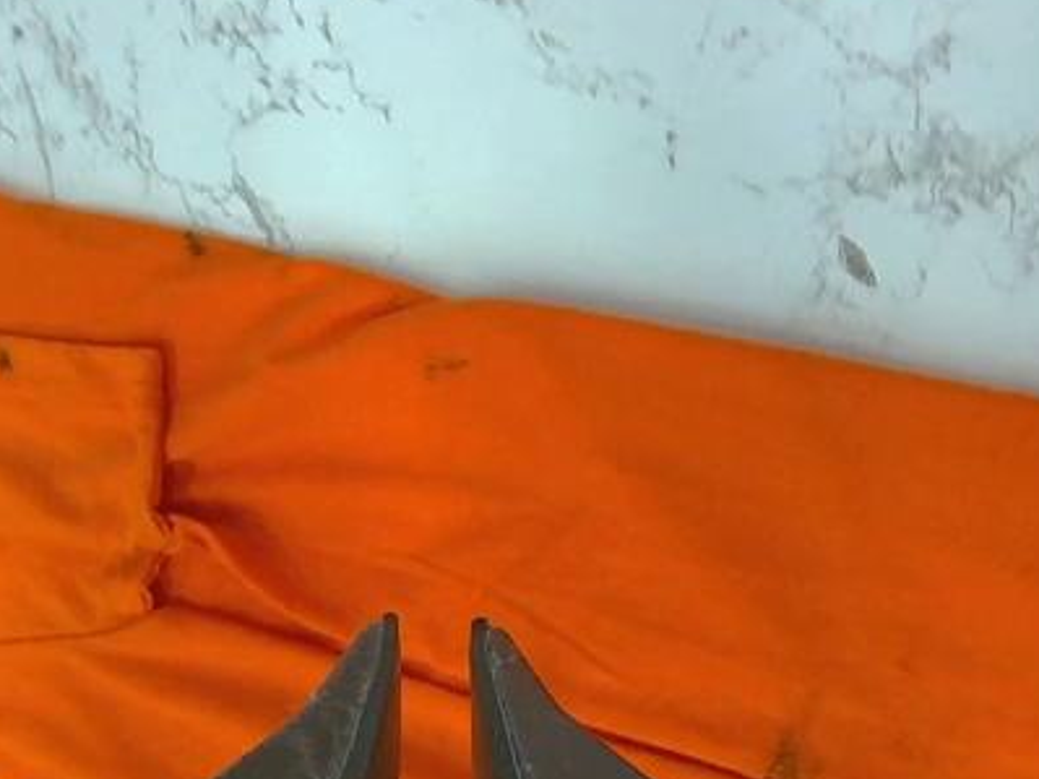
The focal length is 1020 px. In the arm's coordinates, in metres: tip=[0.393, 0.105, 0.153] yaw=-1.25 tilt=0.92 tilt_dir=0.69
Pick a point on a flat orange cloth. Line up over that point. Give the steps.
Flat orange cloth: pixel (660, 480)
Spot straight below the gripper: (653, 572)
Error right in the picture ≈ 0.002 m
Error up in the picture ≈ 0.025 m
Picture right, in the arm's axes = (cos(yaw), sin(yaw)) = (cos(-1.25), sin(-1.25)) = (0.315, -0.949)
Picture up, in the arm's axes = (-sin(yaw), cos(yaw)) = (0.949, 0.315)
Move = error right * picture right + error up * picture up = 0.002 * (0.315, -0.949) + 0.025 * (0.949, 0.315) = (0.024, 0.006) m
New position = tip + move = (0.393, 0.105) + (0.024, 0.006) = (0.417, 0.111) m
Length of the move = sqrt(0.024^2 + 0.006^2) = 0.025 m
Lined up already (within 0.02 m)? 0.025 >= 0.02, so no
